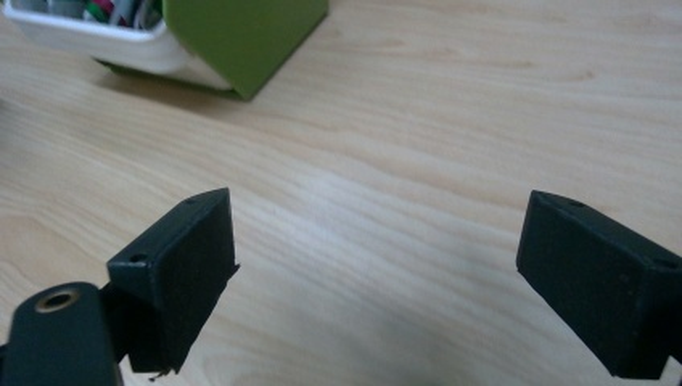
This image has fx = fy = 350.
How far off is the box @ (242, 31) from whoever took this picture? Answer in a sentence.
The range from the camera to the box @ (242, 31) is 19.8 centimeters.
Say the depth of point (50, 340). Answer in a sentence.
Seen from the camera, point (50, 340) lies at a depth of 4.4 centimeters.
What is the distance between the camera and point (338, 235)? Answer in a sentence.
Point (338, 235) appears at a camera distance of 15.7 centimeters.
